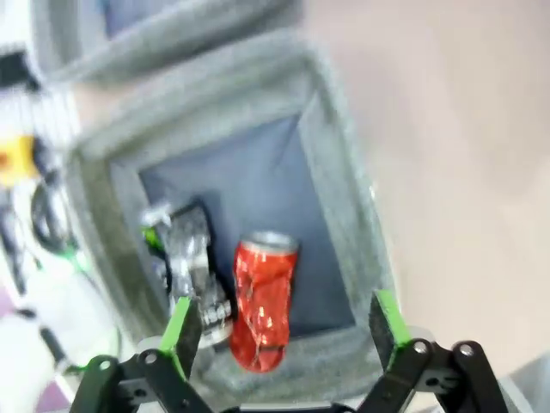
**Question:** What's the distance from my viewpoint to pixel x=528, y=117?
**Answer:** Around 0.245 meters

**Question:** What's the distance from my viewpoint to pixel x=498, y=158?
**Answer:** Around 0.259 meters

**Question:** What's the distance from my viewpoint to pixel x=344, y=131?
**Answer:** Around 0.189 meters

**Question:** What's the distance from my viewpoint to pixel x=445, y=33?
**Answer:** Around 0.238 meters

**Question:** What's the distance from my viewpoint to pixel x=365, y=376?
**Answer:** Around 0.253 meters

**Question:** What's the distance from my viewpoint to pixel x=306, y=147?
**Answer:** Around 0.266 meters

